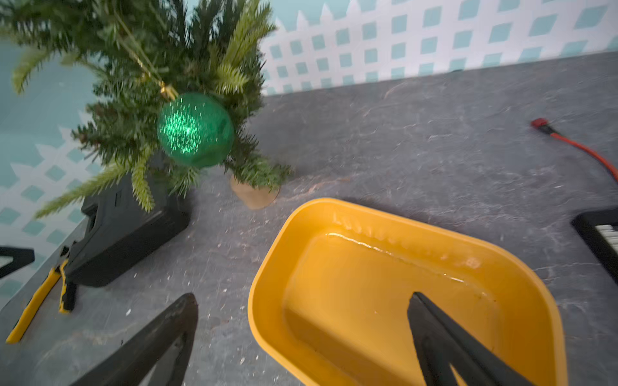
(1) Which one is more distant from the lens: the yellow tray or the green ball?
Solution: the yellow tray
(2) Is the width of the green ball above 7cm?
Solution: no
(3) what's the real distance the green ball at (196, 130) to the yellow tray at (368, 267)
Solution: 23.9cm
